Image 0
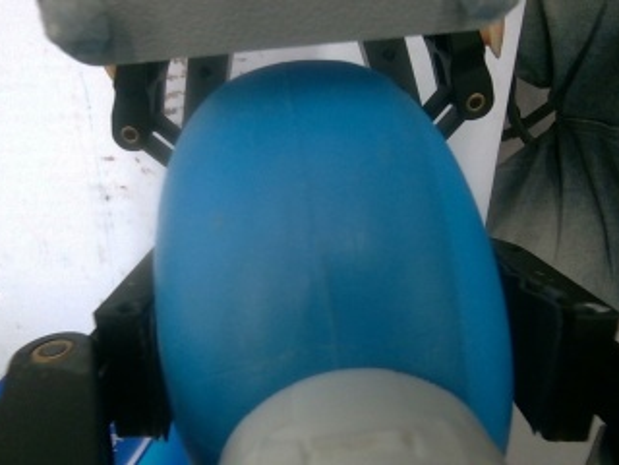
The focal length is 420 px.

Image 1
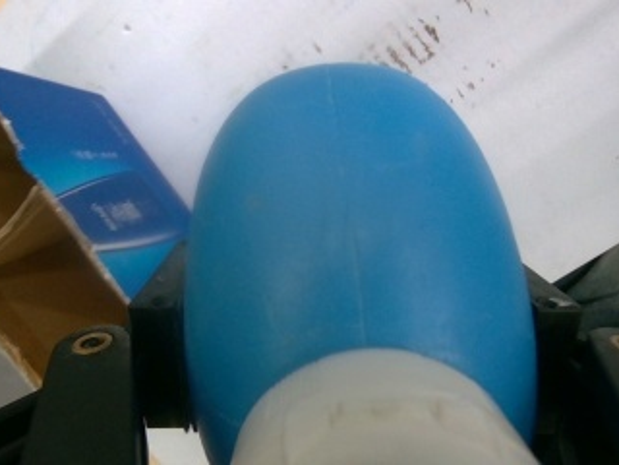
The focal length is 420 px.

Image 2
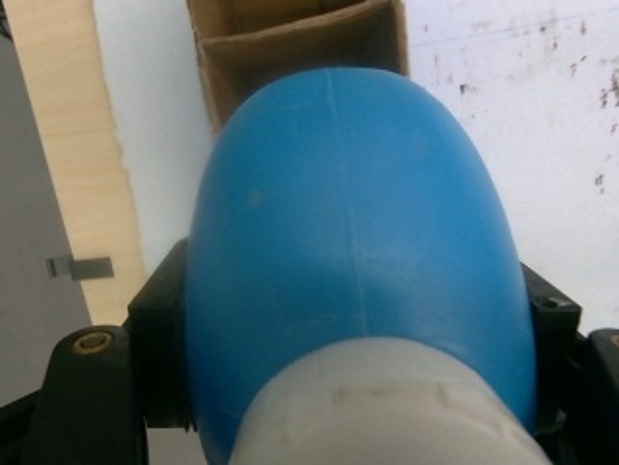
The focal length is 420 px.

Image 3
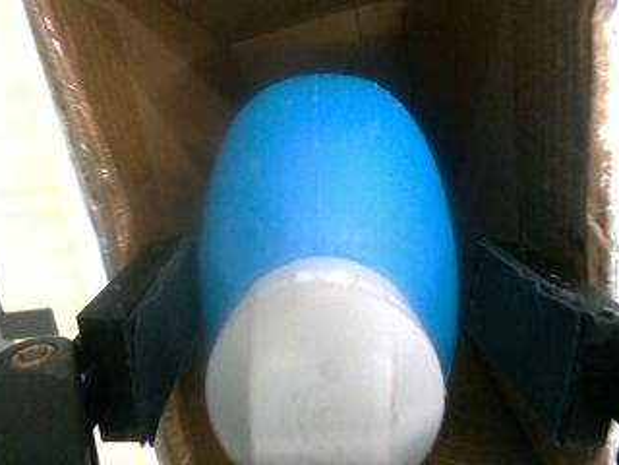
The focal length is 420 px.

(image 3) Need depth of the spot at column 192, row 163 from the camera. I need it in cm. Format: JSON {"answer_cm": 13.6}
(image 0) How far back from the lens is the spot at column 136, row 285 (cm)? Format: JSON {"answer_cm": 8.1}
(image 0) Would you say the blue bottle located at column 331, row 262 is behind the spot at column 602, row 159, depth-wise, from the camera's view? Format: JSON {"answer": false}
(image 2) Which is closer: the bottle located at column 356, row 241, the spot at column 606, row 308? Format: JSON {"answer": "bottle located at column 356, row 241"}
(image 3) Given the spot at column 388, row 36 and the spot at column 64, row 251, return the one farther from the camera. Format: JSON {"answer": "spot at column 64, row 251"}
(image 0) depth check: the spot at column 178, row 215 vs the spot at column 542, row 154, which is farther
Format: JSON {"answer": "spot at column 542, row 154"}
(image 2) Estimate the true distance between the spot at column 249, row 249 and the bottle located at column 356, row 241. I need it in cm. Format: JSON {"answer_cm": 1.8}
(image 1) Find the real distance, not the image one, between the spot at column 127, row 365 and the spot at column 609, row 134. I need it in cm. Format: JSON {"answer_cm": 41.1}
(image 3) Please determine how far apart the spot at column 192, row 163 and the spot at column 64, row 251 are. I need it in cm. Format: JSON {"answer_cm": 19.8}
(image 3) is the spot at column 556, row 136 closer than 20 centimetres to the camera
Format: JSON {"answer": true}
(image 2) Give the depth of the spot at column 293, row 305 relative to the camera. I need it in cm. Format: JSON {"answer_cm": 6.5}
